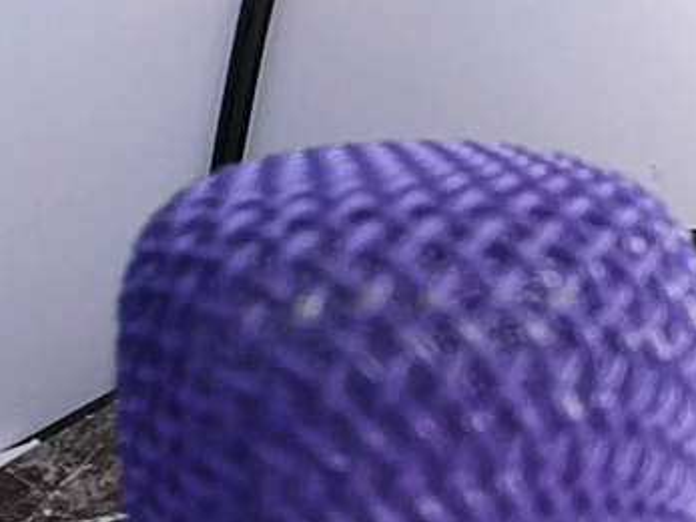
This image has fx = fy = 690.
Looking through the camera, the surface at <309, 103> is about 82.9cm away.
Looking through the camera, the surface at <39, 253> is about 64.6cm away.
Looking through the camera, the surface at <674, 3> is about 62.2cm away.
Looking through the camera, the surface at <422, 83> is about 76.1cm away.
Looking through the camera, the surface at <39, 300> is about 66.1cm away.
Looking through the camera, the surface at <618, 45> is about 65.8cm away.
